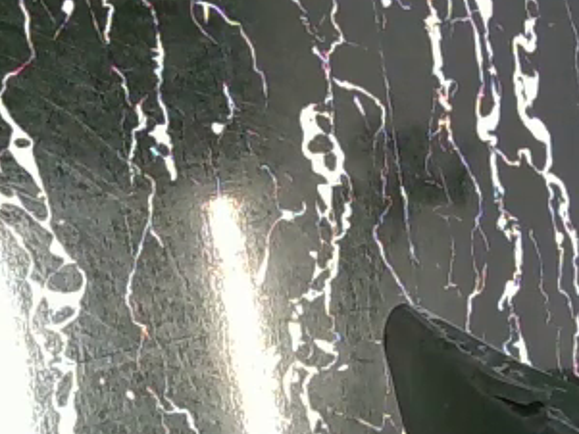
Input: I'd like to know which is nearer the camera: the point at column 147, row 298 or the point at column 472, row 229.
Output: the point at column 147, row 298
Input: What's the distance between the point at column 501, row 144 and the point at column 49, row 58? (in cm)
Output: about 28.5 cm
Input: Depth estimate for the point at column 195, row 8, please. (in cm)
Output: about 36.0 cm
